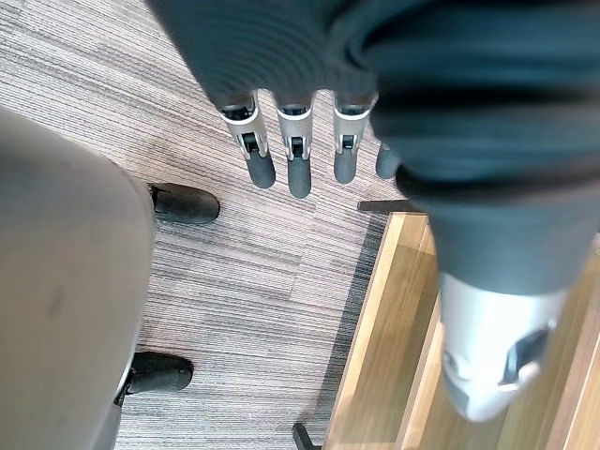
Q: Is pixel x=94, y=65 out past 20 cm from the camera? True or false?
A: True
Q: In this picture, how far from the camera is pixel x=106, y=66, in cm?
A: 45.1 cm
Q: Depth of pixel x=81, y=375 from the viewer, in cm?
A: 13.7 cm
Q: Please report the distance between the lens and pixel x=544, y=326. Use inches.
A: 2.5 in
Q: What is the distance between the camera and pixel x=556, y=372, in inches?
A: 11.2 in
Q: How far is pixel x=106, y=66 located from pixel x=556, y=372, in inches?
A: 28.4 in
